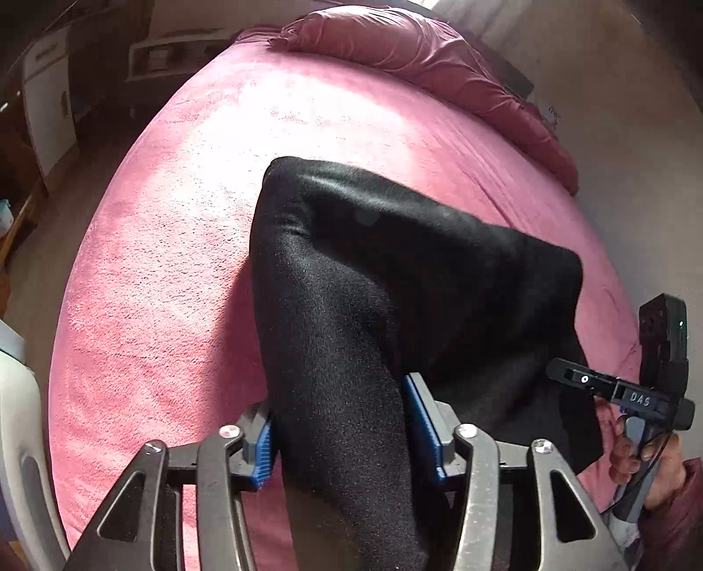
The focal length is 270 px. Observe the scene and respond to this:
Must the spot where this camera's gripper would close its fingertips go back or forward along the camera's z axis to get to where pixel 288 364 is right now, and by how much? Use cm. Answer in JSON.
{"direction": "back", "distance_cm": 3.6}

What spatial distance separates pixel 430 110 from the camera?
56.2cm

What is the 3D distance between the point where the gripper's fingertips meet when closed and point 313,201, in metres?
0.089

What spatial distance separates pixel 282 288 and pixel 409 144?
0.390m

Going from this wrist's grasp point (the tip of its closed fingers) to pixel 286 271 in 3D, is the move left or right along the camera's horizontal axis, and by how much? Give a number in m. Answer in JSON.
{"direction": "left", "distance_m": 0.023}

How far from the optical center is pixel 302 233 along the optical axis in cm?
12.3

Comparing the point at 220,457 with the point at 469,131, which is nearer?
the point at 220,457

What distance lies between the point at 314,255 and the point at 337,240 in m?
0.015

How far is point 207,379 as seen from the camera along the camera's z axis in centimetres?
13.3

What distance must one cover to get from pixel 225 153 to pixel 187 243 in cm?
13.0

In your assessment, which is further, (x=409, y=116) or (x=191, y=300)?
(x=409, y=116)

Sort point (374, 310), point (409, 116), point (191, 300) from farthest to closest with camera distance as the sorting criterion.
point (409, 116) → point (191, 300) → point (374, 310)

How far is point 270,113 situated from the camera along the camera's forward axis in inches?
11.67

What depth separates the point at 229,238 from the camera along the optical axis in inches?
7.12

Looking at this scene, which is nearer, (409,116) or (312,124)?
(312,124)

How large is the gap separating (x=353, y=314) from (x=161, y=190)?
0.201 metres

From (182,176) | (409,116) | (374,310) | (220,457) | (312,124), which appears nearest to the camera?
(220,457)

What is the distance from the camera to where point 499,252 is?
16.1 cm

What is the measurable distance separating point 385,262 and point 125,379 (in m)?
0.156

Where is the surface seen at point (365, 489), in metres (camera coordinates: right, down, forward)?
(0.007, 0.059, 0.074)

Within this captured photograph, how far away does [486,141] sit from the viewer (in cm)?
61.4

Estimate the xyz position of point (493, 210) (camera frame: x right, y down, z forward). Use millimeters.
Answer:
(238, -152, 366)

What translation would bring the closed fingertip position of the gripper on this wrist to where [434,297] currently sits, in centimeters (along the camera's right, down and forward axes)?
(4.9, -4.0, 1.2)

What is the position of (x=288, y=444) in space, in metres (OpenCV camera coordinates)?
(-0.019, 0.049, 0.086)

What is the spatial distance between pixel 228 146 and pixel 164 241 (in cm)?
14.7

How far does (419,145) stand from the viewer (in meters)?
0.387

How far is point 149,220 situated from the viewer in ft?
0.533
